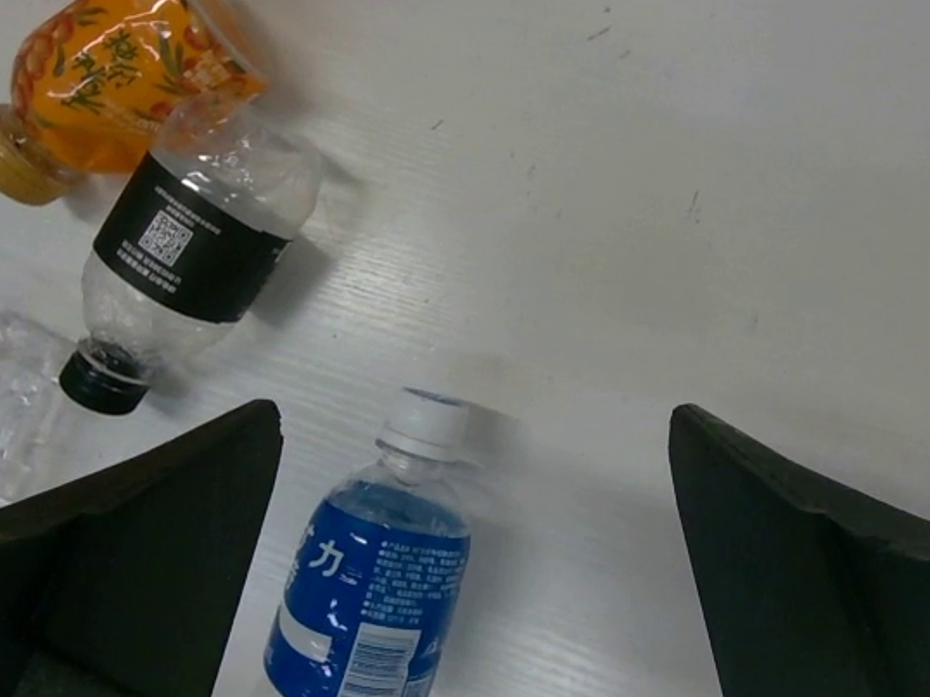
After turning the image 90 degrees counterclockwise, is the white-capped blue-labelled bottle seen at (370, 604) below or above the orange bottle seen at (111, 68)? Answer: above
Trimming the picture from its left side, which would disappear sooner: the white-capped blue-labelled bottle seen at (370, 604) or the orange bottle seen at (111, 68)? Answer: the orange bottle
